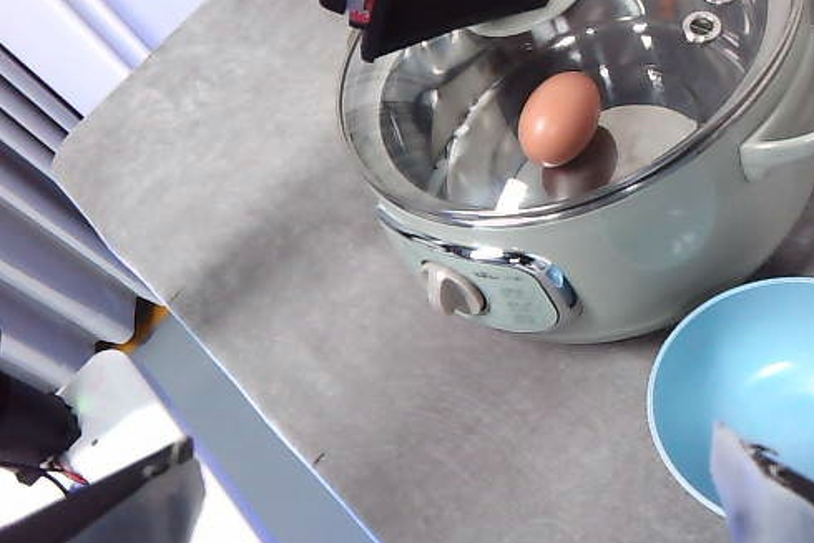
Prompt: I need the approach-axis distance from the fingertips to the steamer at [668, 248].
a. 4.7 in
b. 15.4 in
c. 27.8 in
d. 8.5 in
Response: d. 8.5 in

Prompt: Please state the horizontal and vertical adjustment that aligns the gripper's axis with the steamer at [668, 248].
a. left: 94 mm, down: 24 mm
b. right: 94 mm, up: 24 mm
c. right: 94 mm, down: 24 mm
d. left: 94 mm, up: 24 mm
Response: c. right: 94 mm, down: 24 mm

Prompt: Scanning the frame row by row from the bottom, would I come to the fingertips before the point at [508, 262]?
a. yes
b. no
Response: a. yes

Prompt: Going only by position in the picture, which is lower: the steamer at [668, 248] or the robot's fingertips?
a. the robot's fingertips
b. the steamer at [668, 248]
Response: a. the robot's fingertips

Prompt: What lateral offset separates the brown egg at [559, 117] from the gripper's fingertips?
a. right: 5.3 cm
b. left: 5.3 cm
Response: a. right: 5.3 cm

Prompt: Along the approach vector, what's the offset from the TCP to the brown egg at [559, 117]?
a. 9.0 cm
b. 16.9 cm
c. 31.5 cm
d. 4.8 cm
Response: c. 31.5 cm

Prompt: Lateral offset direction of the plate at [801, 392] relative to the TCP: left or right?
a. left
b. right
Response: b. right

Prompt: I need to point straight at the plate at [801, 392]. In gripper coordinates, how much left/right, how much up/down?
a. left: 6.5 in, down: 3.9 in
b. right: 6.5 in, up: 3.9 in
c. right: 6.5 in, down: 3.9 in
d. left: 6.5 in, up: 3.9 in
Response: c. right: 6.5 in, down: 3.9 in

